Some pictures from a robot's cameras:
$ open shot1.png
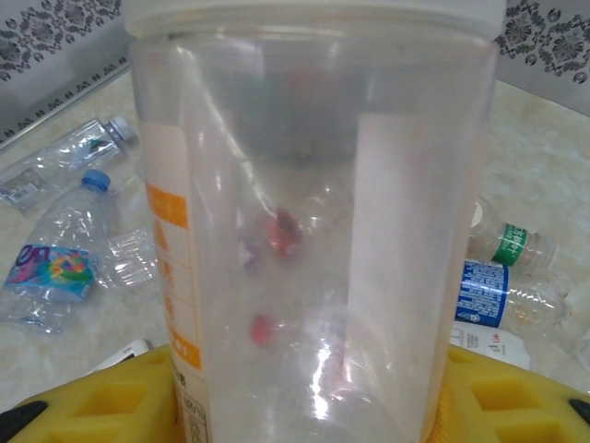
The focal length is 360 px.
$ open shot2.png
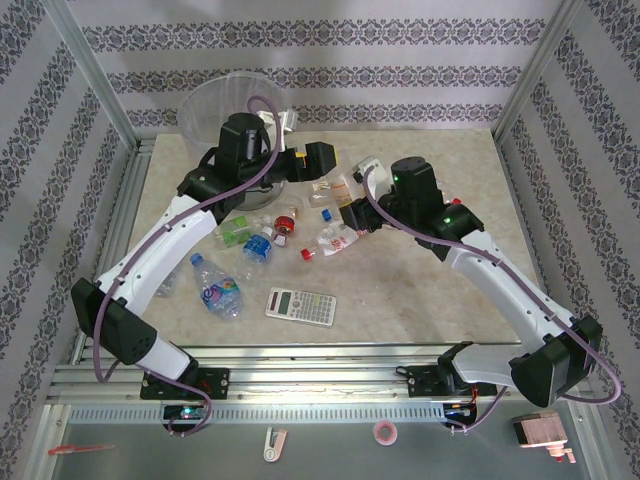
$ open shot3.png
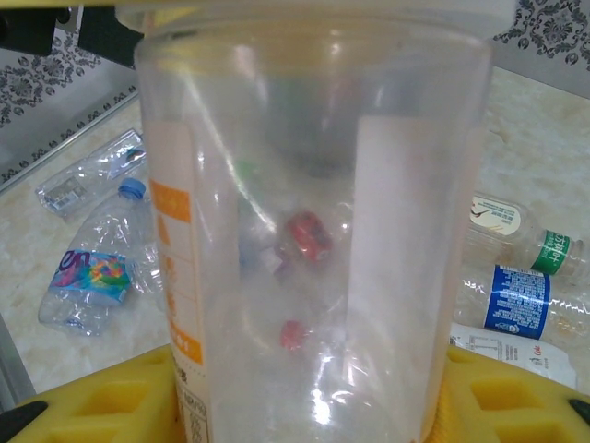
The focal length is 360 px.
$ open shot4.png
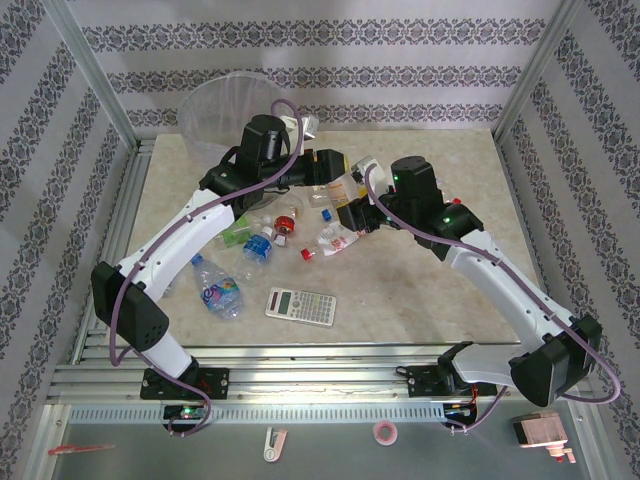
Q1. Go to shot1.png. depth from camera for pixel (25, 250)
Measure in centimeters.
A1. 38.9 cm

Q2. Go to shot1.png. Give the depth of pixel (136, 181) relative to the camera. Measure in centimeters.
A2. 48.8 cm

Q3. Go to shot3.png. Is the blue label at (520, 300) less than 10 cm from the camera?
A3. no

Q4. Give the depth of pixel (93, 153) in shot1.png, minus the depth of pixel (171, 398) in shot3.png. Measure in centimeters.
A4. 44.4 cm

